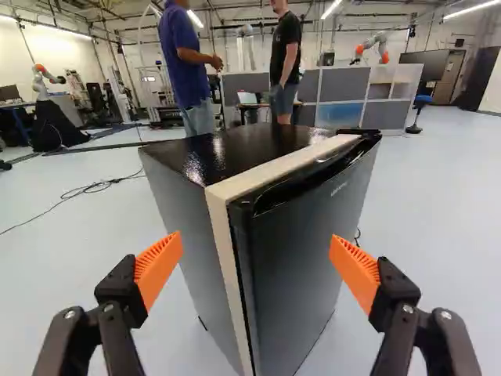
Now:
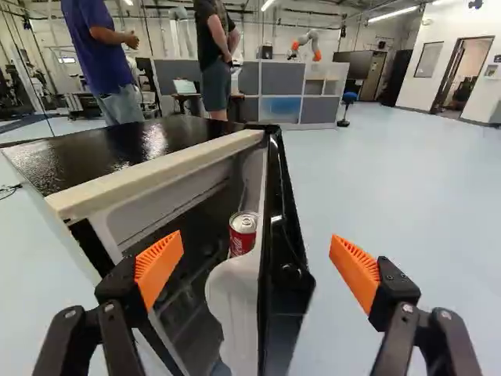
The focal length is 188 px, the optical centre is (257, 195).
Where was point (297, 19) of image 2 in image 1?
[360, 23]
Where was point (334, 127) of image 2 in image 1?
[403, 133]
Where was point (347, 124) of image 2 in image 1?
[419, 130]
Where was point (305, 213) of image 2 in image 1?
[372, 227]
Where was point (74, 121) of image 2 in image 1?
[154, 129]
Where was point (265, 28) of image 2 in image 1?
[325, 35]
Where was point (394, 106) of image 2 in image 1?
[477, 110]
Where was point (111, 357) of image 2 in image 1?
on the gripper
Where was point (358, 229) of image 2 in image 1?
[439, 252]
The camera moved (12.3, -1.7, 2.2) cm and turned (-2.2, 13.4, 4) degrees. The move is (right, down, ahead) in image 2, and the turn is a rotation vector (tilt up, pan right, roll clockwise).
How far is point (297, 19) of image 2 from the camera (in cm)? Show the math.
Match in image 1: (360, 23)
Lens distortion: small
Corrected for the turn = (360, 23) rotated by (2.2, -13.4, -4) degrees = (300, 20)
Disparity in x = 300 - 297 = 3 px, too small to triangulate
Estimated depth ≈ 671.9 cm
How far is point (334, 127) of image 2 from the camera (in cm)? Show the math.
Match in image 1: (403, 133)
Lens distortion: small
Corrected for the turn = (403, 133) rotated by (2.2, -13.4, -4) degrees = (340, 126)
Disparity in x = 340 - 334 = 6 px, too small to triangulate
Estimated depth ≈ 410.7 cm
